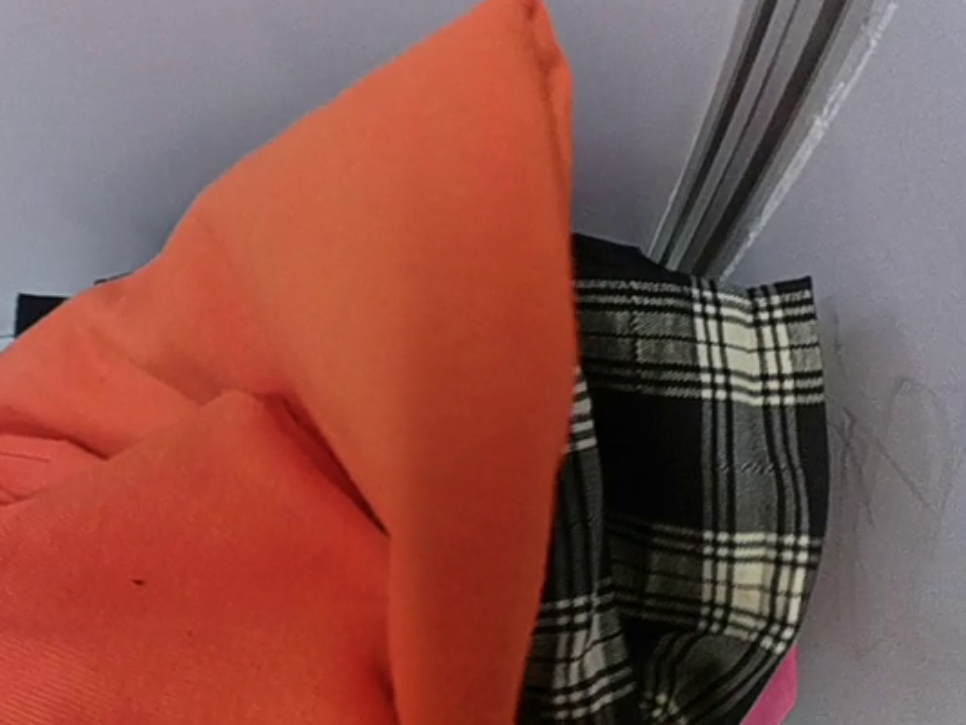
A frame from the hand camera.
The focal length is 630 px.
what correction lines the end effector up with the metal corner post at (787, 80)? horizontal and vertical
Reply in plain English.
Move 14.2 centimetres to the right and 9.4 centimetres up.
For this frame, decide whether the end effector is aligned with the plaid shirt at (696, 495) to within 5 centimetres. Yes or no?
no
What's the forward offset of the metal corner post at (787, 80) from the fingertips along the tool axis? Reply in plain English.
Around 15.2 centimetres forward.
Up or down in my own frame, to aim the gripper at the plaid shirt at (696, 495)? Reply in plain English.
In the gripper's own frame, pointing straight at the plaid shirt at (696, 495) requires the gripper to move down.
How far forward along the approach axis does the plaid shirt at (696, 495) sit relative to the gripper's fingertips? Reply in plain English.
Something like 8.2 centimetres.
